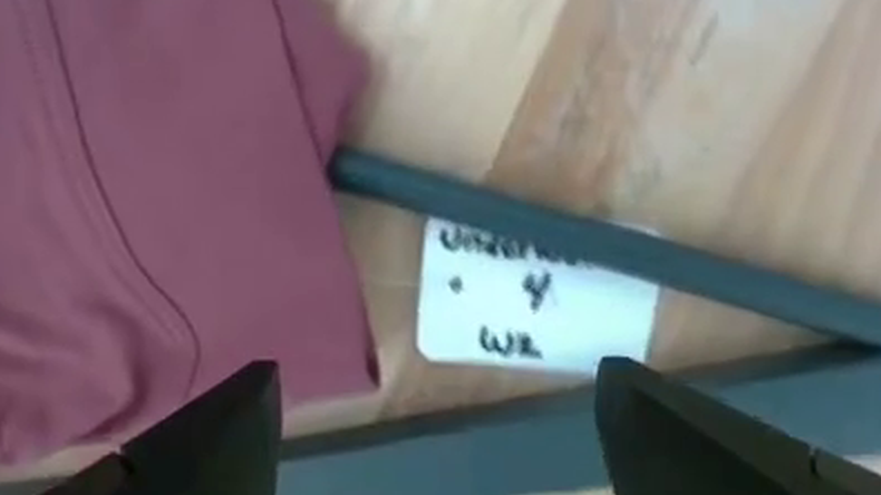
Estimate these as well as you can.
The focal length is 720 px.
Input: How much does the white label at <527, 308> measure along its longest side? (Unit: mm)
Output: The maximum extent of the white label at <527, 308> is roughly 52 mm.
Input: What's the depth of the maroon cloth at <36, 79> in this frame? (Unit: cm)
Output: The maroon cloth at <36, 79> lies at roughly 17.2 cm from the camera.
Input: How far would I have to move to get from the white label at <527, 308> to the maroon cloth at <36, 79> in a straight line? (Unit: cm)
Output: distance from the white label at <527, 308> to the maroon cloth at <36, 79> is roughly 12.8 cm
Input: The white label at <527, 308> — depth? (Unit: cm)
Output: Along the camera's viewing axis, the white label at <527, 308> is 16.3 cm out.
